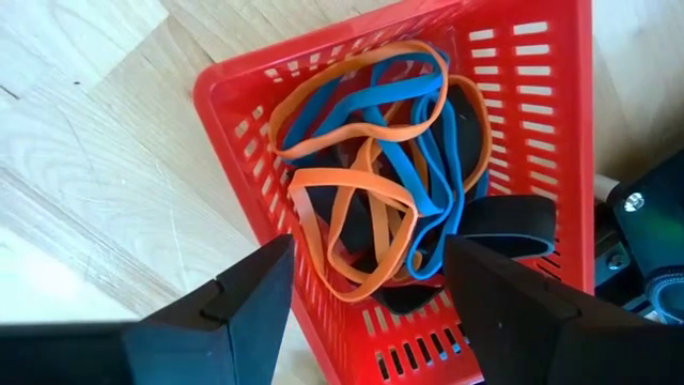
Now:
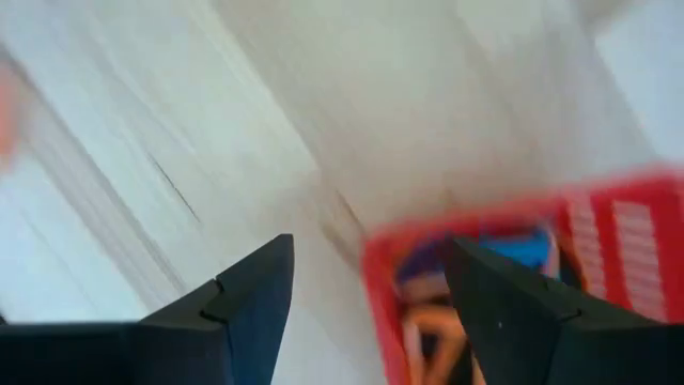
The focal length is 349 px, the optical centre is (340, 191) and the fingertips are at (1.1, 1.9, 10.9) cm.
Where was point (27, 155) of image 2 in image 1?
out of view
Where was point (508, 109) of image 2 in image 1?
out of view
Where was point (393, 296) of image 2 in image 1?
[270, 152]
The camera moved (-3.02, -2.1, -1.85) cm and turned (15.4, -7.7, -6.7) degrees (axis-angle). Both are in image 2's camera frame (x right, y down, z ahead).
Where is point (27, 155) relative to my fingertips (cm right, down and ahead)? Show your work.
Match in image 1: out of view, so can't triangulate
Depth by eye ≈ 17.3 cm
Right of the camera ≈ -15.7 cm
Down from the camera ≈ -1.8 cm
Offset = (right, down, depth) − fingertips = (-15.7, -1.8, 17.3) − (1.1, 1.9, 10.9) = (-16.8, -3.7, 6.4) cm
Between the fingers? no
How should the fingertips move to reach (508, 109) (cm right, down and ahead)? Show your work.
Match in image 1: out of view, so can't triangulate
Depth by eye ≈ 16.8 cm
Right of the camera = (x − centre x) × depth ÷ focal length = (508 − 340) × 16.8 ÷ 349 = 8.1 cm
Down from the camera = (y − centre y) × depth ÷ focal length = (109 − 191) × 16.8 ÷ 349 = -3.9 cm
Offset = (right, down, depth) − fingertips = (8.1, -3.9, 16.8) − (1.1, 1.9, 10.9) = (7.0, -5.8, 5.9) cm
Between the fingers? no
